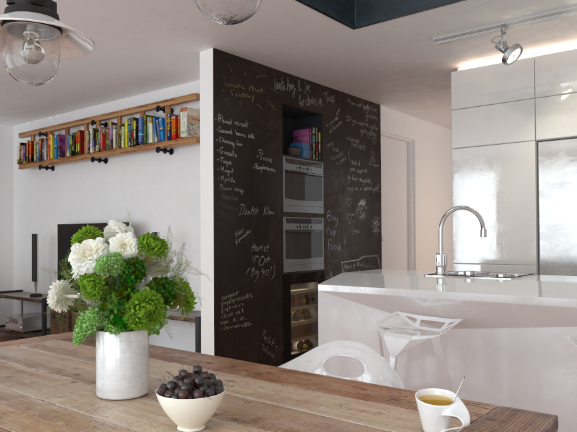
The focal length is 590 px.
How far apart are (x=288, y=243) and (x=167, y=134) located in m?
1.43

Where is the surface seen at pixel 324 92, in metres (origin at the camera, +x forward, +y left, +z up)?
(5.41, -0.32, 1.13)

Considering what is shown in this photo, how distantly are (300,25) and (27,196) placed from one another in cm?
453

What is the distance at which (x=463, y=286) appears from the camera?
114 inches

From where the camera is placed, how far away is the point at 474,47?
14.3 ft

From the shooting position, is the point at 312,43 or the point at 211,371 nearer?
the point at 211,371

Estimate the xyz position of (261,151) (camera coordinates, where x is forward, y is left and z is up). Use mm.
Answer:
(4690, 215, 512)

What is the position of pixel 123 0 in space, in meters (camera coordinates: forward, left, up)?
(3.41, 0.96, 1.25)

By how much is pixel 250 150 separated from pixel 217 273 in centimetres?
100

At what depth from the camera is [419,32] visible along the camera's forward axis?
13.2ft

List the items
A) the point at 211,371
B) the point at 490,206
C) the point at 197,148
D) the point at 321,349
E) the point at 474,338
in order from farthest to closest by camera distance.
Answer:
the point at 197,148 > the point at 490,206 > the point at 474,338 > the point at 321,349 > the point at 211,371

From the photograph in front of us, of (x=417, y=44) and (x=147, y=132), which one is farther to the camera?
(x=147, y=132)

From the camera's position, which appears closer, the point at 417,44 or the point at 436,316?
the point at 436,316

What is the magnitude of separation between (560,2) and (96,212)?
456 centimetres

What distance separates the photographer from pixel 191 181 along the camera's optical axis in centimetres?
519

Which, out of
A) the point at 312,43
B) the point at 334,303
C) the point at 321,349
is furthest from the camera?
the point at 312,43

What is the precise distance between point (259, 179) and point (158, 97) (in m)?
1.53

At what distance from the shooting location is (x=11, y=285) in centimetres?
709

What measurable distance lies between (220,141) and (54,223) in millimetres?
3149

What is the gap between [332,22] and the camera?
3.82 m

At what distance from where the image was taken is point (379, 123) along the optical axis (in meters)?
6.22

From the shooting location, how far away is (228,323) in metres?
4.34

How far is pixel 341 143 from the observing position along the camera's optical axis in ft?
18.4
